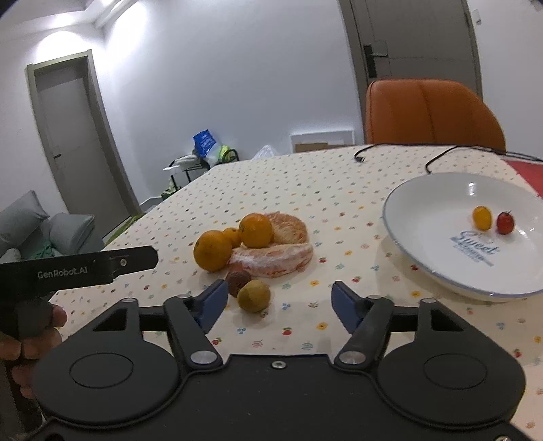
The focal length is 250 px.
<question>Estimate how far from the lens the surface at <301, 49> is. I need it in mm.</question>
<answer>1421 mm</answer>
<question>Range to the surface at <194, 101>, in mm?</question>
<answer>1885 mm</answer>
<question>how far away is the surface at <132, 233> from the camera in this shot
I need it in mm.</question>
<answer>405 mm</answer>
<question>Compare the depth of the surface at <330, 51> and the surface at <198, 329>; which is closer to the camera?</question>
<answer>the surface at <198, 329></answer>
<question>Of the two, the surface at <286, 169> and the surface at <474, 179>, which one is farther back?</question>
<answer>the surface at <286, 169></answer>
<question>how far apart the surface at <198, 329> and the surface at <474, 179>
I need it in mm.</question>
<answer>332 mm</answer>
